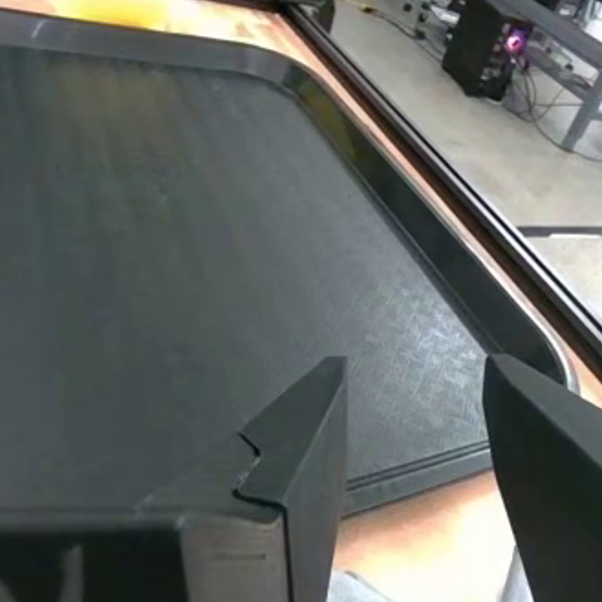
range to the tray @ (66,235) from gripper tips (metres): 0.26
